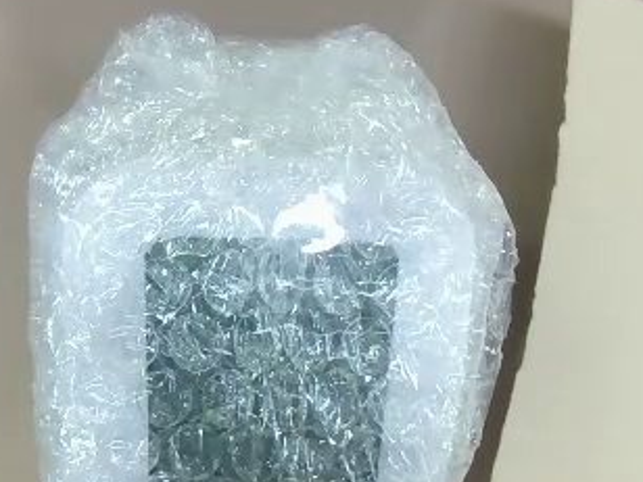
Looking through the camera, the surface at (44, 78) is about 0.404 m away.
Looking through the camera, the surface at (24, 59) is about 0.402 m away.
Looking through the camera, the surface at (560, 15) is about 0.435 m away.
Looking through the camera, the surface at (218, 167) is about 0.102 m away.
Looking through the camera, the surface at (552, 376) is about 0.312 m away.
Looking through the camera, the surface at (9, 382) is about 0.406 m away.
